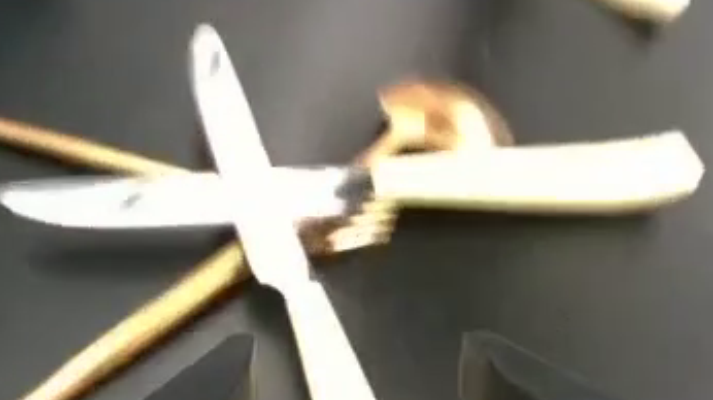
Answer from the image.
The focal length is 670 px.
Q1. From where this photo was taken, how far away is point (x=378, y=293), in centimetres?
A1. 19.5 centimetres

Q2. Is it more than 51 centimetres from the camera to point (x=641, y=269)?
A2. nope

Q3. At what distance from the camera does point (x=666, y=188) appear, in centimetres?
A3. 22.4 centimetres

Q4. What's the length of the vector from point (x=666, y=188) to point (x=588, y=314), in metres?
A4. 0.053 metres

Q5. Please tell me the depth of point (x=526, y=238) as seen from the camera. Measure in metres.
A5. 0.219 metres

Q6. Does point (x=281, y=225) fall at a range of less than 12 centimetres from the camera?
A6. nope

